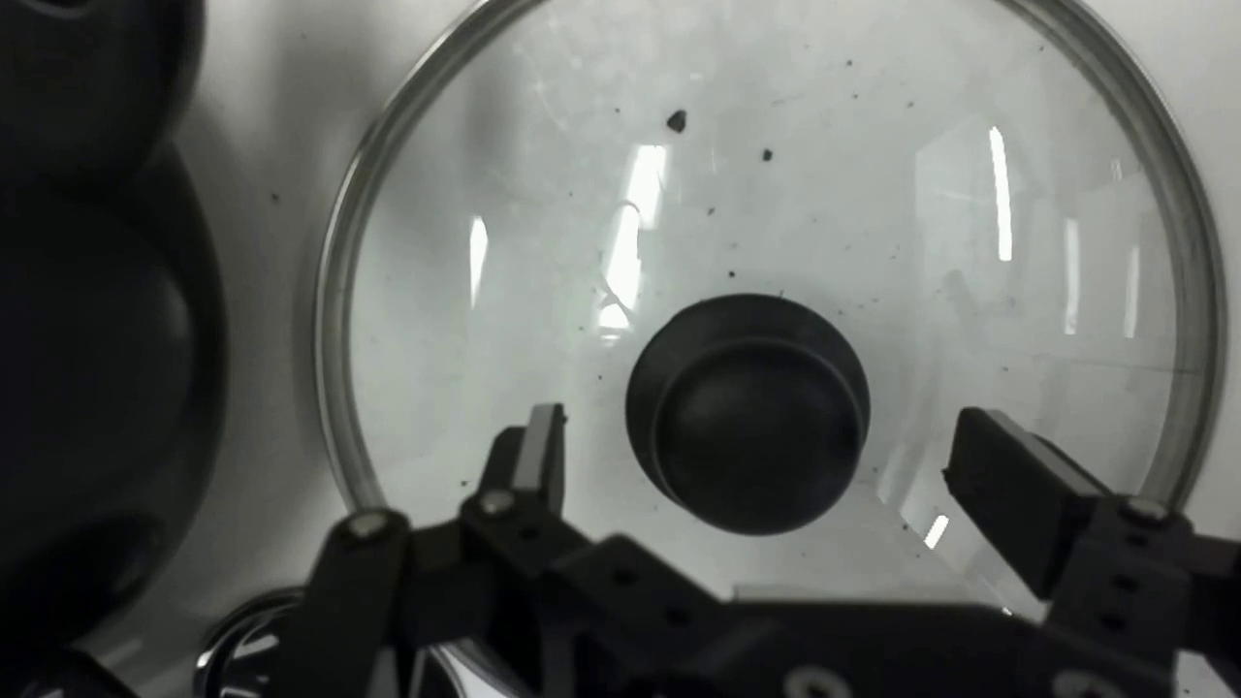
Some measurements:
Prompt: Scanning the photo from top to bottom, do you reach the round black knob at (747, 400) after the lid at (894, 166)? Return JSON.
Response: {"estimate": "yes"}

Prompt: Scanning the photo from top to bottom, do you reach the lid after the round black knob? Return JSON.
Response: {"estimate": "no"}

